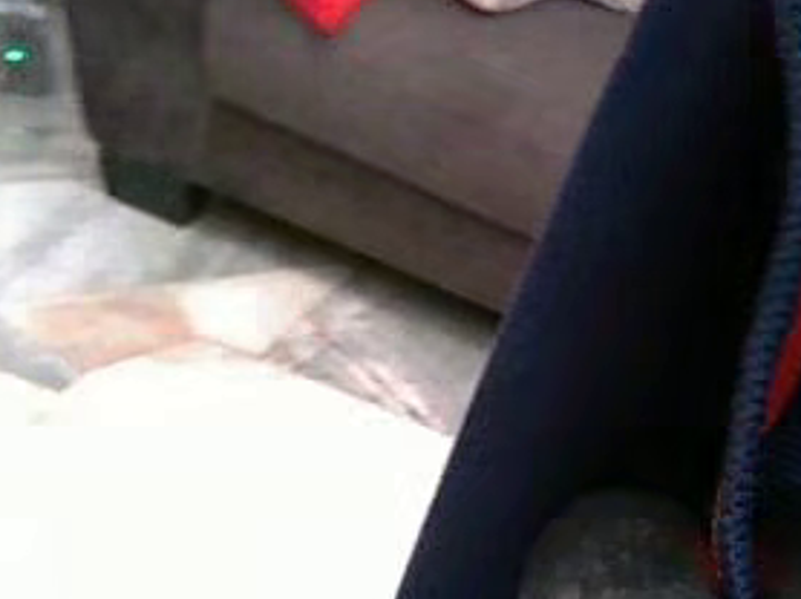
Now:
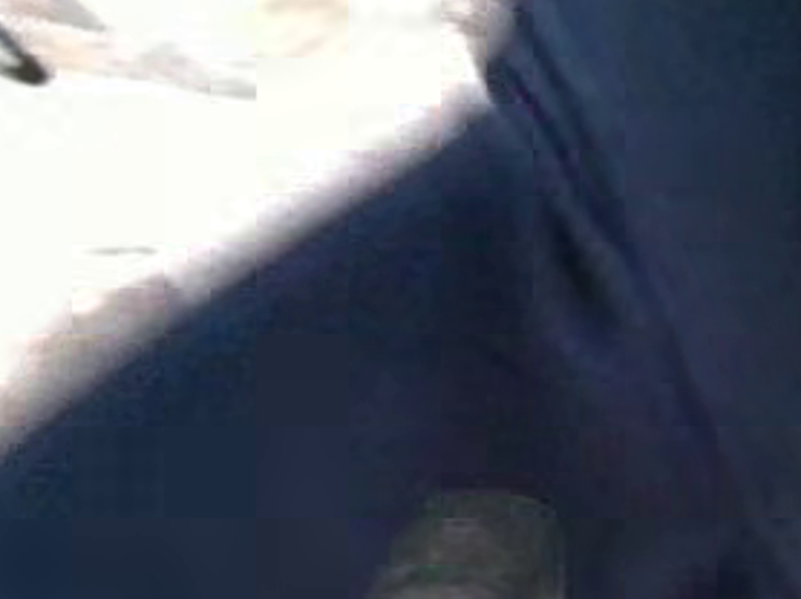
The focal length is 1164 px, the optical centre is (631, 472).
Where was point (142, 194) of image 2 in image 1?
out of view
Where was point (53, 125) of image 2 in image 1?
out of view
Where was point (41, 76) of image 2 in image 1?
out of view
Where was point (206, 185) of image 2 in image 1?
out of view
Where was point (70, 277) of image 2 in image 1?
out of view
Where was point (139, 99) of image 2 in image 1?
out of view
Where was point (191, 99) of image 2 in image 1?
out of view
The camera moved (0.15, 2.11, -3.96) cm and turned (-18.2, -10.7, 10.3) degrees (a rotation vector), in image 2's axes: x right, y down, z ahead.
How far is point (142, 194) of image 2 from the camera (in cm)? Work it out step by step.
In image 1: out of view, so can't triangulate
Depth by eye ≈ 110.2 cm
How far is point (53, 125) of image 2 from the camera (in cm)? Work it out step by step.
In image 1: out of view, so can't triangulate
Depth by eye ≈ 114.9 cm
